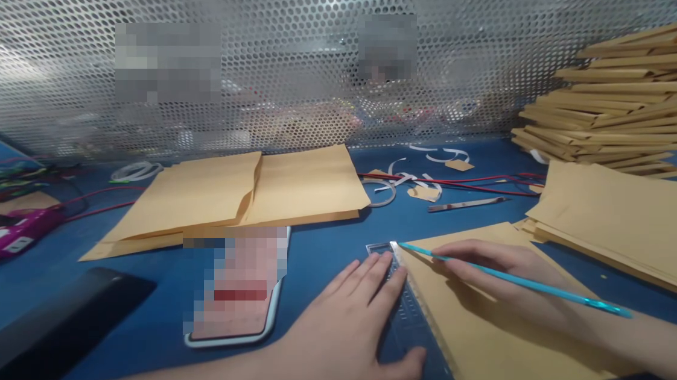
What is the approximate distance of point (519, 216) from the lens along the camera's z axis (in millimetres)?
270

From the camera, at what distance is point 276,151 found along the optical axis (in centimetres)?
50.9

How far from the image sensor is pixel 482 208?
11.46 inches

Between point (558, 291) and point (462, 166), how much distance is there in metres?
0.31

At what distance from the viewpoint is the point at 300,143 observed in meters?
0.51

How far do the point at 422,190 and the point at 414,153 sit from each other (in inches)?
6.27

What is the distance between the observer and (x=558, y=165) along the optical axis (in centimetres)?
30.9

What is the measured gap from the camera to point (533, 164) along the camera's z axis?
1.182 ft

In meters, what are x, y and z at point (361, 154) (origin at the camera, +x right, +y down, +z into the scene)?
(0.057, -0.116, 0.474)

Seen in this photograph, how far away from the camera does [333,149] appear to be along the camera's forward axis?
0.47 m

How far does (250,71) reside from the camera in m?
0.55

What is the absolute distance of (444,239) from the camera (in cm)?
25.7

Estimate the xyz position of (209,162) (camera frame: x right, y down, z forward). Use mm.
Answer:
(-294, -83, 464)

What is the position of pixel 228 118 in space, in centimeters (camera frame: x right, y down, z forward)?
(-32.0, -27.7, 58.7)

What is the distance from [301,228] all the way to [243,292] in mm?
123
